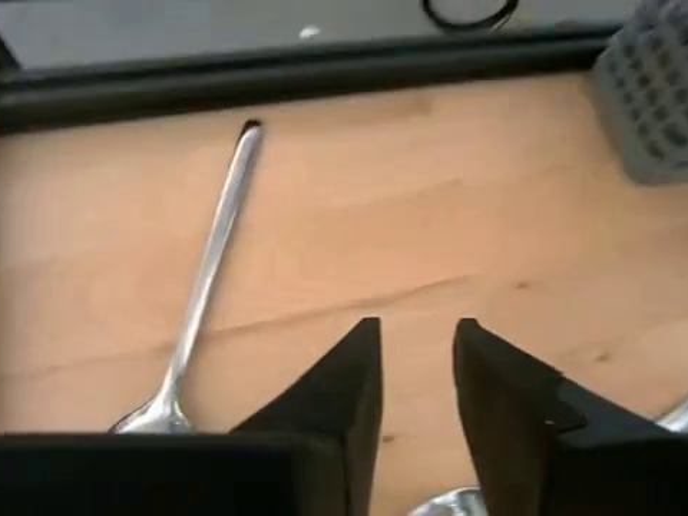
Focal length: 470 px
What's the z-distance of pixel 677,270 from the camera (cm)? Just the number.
23.4

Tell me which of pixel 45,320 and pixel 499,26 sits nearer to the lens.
pixel 45,320

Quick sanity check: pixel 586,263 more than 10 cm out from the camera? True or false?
true

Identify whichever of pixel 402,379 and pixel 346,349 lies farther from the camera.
pixel 402,379

